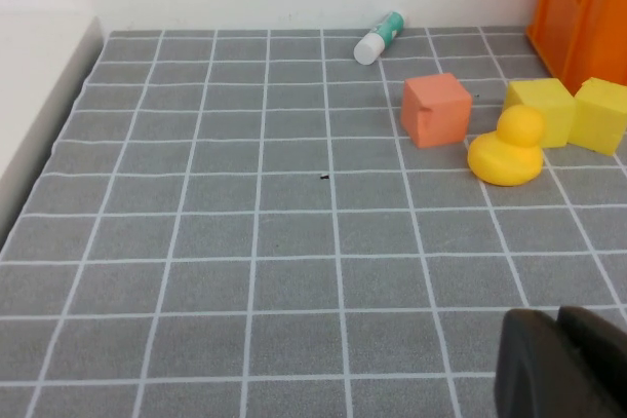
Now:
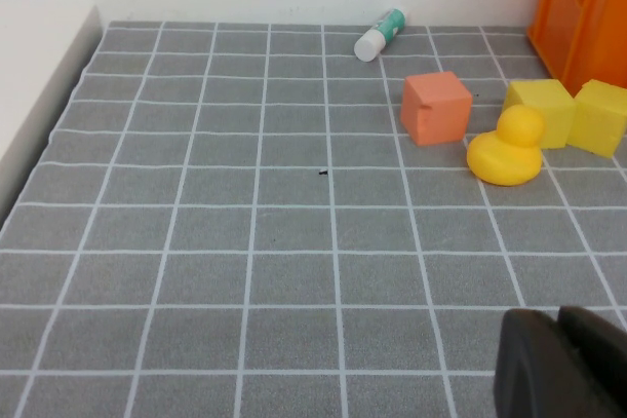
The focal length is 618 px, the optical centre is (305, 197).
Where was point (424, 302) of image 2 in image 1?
[427, 304]
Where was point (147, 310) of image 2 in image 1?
[151, 319]
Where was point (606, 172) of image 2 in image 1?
[608, 169]
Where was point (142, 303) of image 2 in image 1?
[146, 311]
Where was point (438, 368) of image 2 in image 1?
[442, 370]
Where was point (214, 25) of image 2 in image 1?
[214, 32]
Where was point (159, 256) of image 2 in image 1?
[163, 264]
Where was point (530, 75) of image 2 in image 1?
[529, 74]
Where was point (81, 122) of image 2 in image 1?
[83, 133]
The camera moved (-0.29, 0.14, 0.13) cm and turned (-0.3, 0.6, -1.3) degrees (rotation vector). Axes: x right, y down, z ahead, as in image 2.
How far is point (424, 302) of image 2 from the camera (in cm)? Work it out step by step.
Same point in image 1: (427, 304)
Lens distortion: small
Corrected for the turn = (427, 304) rotated by (0.3, -0.6, 1.3) degrees = (418, 303)
Disparity in x = 418 − 424 = -6 px, too small to triangulate
Estimated depth ≈ 33.9 cm
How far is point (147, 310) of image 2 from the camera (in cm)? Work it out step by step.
Same point in image 1: (151, 319)
Lens distortion: small
Corrected for the turn = (151, 319) rotated by (0.3, -0.6, 1.3) degrees = (142, 312)
Disparity in x = 142 − 147 = -5 px, too small to triangulate
Estimated depth ≈ 33.2 cm
